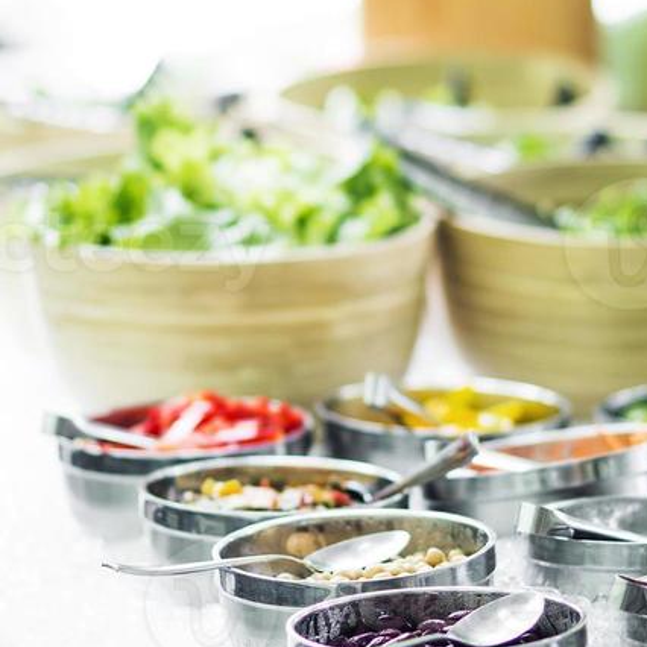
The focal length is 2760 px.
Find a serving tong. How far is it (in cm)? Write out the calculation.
Position in the image: (459, 187)
Endpoints: (371, 131), (553, 228)
Apparent size = √((553 - 371)² + (228 - 131)²) = 206 px
True size ≈ 15.3 cm
Distance = focal length · true size / apparent size = 2760 · 15.3 / 206 = 205.0 cm
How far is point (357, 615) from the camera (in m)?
1.464
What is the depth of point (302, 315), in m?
1.932
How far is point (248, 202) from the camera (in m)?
2.047
